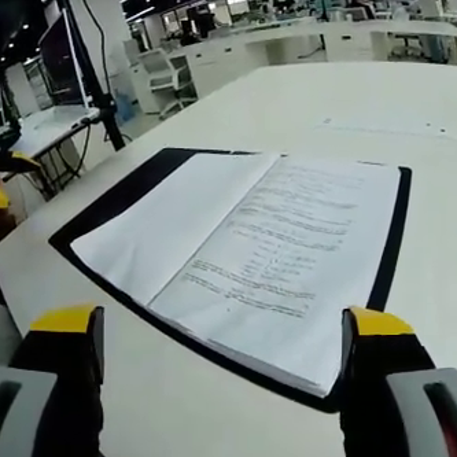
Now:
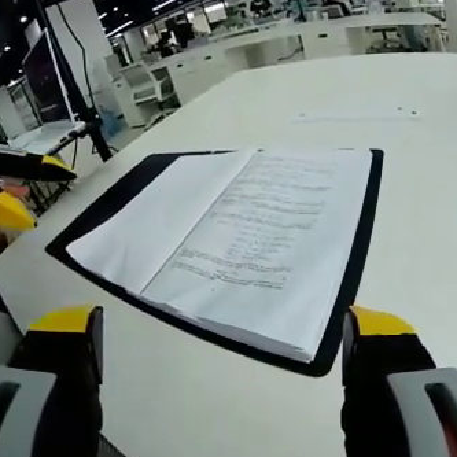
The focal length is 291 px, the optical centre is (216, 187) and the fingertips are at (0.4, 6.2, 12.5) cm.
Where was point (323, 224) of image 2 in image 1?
[348, 246]
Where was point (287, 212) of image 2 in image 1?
[311, 229]
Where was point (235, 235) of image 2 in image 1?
[253, 250]
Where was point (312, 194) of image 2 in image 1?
[337, 211]
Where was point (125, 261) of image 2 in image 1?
[133, 266]
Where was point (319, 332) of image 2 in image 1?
[336, 367]
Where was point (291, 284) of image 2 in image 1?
[313, 313]
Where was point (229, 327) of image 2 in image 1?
[244, 355]
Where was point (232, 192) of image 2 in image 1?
[252, 201]
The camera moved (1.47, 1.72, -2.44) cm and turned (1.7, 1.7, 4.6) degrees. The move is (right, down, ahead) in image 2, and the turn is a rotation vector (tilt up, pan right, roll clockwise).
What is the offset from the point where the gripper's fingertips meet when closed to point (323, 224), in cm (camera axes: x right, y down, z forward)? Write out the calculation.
Match in image 1: (348, 246)
Lens distortion: too large to triangulate
Depth by eye ≈ 28.3 cm
Right of the camera ≈ 10.9 cm
Down from the camera ≈ 3.8 cm
Offset = (right, down, depth) - fingertips = (10.9, 3.8, 28.3) - (0.4, 6.2, 12.5) = (10.5, -2.4, 15.8) cm
Is that point where the fingertips would close? no
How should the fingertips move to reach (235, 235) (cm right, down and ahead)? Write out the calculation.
Match in image 1: (253, 250)
Lens distortion: small
With the camera's turn undone = (253, 250) rotated by (-1.7, -1.7, -4.6) degrees = (250, 256)
Disparity in y = 256 - 235 = 21 px
Pixels from centre = 256 - 187 = 69 px
Depth = (focal length * move down - pixels from centre * move ahead) / disparity = (291 * 1.72 - 69 * (-2.44)) / 21 = (500.52 - (-168.36)) / 21 = 668.88 / 21 = 31.9 cm
Right of the camera = (x - centre x) * depth / focal length = (235 - 216) * 31.9 / 291 = 2.1 cm
Down from the camera = (y - centre y) * depth / focal length = (235 - 187) * 31.9 / 291 = 5.3 cm
Offset = (right, down, depth) - fingertips = (2.1, 5.3, 31.9) - (0.4, 6.2, 12.5) = (1.7, -0.9, 19.4) cm
Is that point where the fingertips would close? no
